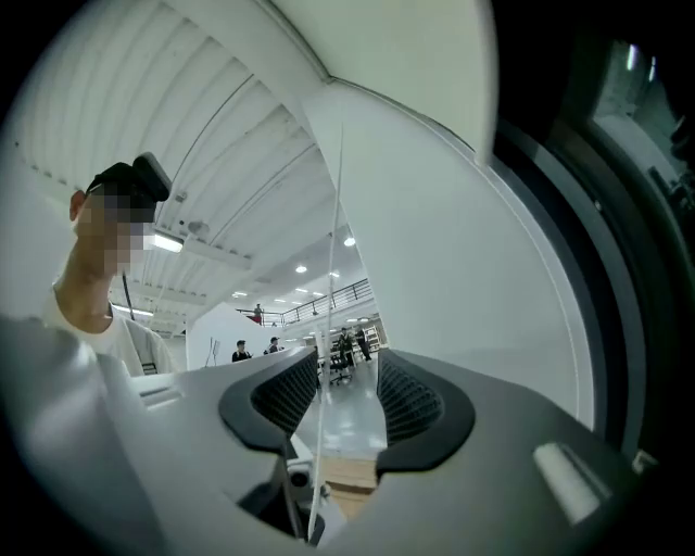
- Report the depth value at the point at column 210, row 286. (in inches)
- The depth is 91.7 inches.
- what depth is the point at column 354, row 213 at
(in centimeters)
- I'd estimate 24.9 centimeters.
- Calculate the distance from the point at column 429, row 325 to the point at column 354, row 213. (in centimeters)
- I get 19.0 centimeters.
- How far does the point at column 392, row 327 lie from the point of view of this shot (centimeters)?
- Somewhere near 18.4 centimeters.
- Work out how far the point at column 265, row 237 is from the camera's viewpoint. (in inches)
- The camera is 72.1 inches from the point at column 265, row 237.
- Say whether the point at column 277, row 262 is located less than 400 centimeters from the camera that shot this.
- Yes.
